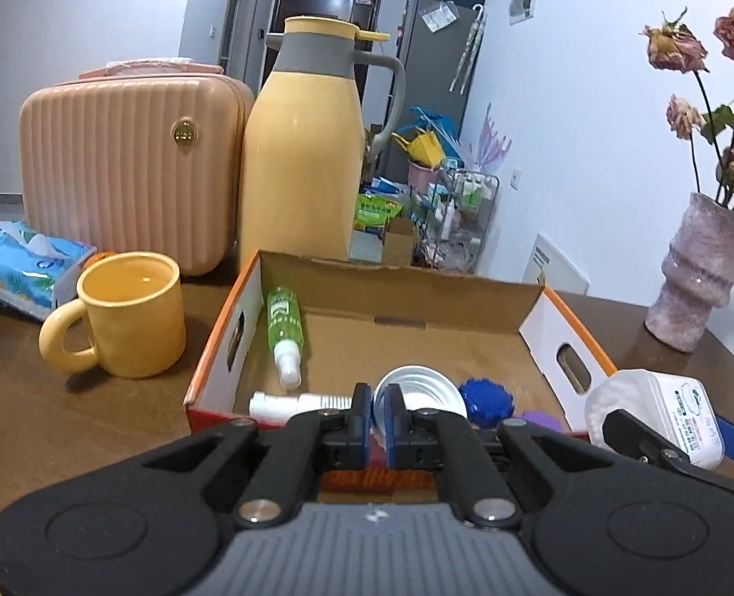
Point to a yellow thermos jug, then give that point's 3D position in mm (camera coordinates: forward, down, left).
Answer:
(304, 151), at (384, -148, 64)

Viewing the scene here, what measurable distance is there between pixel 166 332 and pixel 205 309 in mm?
104

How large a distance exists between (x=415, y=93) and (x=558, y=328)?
269.7cm

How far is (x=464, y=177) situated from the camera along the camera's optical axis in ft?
6.102

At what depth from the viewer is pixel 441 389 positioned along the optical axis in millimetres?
165

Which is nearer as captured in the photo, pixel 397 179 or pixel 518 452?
pixel 518 452

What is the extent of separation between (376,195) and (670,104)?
243.8 centimetres

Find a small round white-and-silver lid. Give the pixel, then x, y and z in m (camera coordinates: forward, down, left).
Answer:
(416, 394), at (0.164, 0.040, -0.021)

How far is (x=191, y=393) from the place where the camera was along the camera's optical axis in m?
0.211

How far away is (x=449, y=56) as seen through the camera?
247.7 cm

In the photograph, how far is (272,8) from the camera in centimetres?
357.5

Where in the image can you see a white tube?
(300, 403)

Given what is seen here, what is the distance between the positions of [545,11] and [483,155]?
3.146 ft

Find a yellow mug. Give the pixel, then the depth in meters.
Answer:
(128, 328), 0.276 meters

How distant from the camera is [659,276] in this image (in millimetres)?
805

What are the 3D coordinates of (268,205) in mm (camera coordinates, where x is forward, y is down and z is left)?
(408, -97, 104)

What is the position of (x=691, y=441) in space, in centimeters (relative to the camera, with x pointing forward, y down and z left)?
(14.1, 7.2, -16.1)

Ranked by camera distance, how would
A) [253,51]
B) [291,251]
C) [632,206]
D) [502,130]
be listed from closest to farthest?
1. [291,251]
2. [632,206]
3. [502,130]
4. [253,51]

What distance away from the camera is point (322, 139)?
1.260 ft

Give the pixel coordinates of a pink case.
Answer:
(128, 167)

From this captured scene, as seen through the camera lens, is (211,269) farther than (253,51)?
No

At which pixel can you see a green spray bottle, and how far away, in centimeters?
(284, 328), 35.5 centimeters

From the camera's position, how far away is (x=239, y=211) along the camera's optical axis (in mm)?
431
